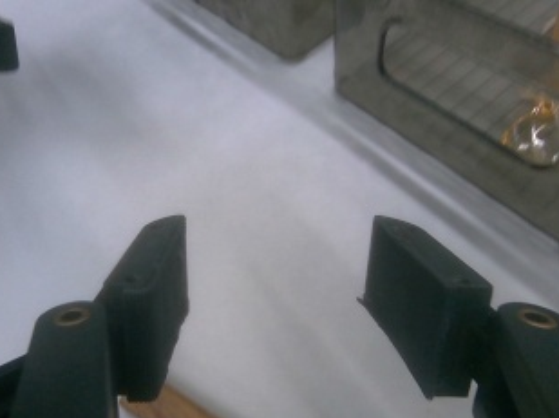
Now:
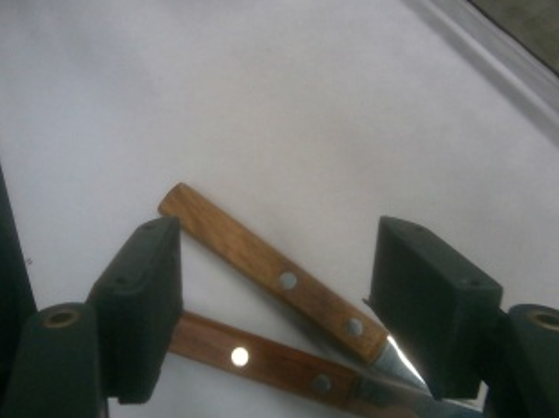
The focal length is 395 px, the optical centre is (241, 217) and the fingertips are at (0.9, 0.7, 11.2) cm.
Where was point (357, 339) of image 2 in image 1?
out of view
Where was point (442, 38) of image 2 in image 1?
[370, 165]
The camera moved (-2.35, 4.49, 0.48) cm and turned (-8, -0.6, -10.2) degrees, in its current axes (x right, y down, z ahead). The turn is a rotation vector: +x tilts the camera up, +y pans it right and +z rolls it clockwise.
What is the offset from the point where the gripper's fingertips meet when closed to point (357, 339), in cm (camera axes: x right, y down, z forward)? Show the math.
In image 1: out of view, so can't triangulate
Estimated depth: about 12.9 cm
Right of the camera = (x - centre x) * depth / focal length = (357 - 241) * 12.9 / 395 = 3.8 cm
Down from the camera = (y - centre y) * depth / focal length = (339 - 217) * 12.9 / 395 = 4.0 cm
Offset = (right, down, depth) - fingertips = (3.8, 4.0, 12.9) - (0.9, 0.7, 11.2) = (2.9, 3.3, 1.7) cm
Would closing now pinch that exact spot? no
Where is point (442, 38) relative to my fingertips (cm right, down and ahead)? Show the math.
In image 1: (370, 165)
Lens distortion: small
Without the rotation = (370, 165) rotated by (8, 0.6, 10.2) degrees = (390, 133)
Parallax in y = 133 - 38 = 95 px
Pixels from centre = 133 - 217 = -84 px
Depth = (focal length * move down - pixels from centre * move ahead) / parallax = (395 * 4.49 - (-84) * 0.48) / 95 = (1773.55 - (-40.32)) / 95 = 1813.87 / 95 = 19.1 cm
Right of the camera = (x - centre x) * depth / focal length = (442 - 241) * 19.1 / 395 = 9.7 cm
Down from the camera = (y - centre y) * depth / focal length = (38 - 217) * 19.1 / 395 = -8.7 cm
Offset = (right, down, depth) - fingertips = (9.7, -8.7, 19.1) - (0.9, 0.7, 11.2) = (8.8, -9.4, 7.9) cm
Would closing now pinch that exact spot? no
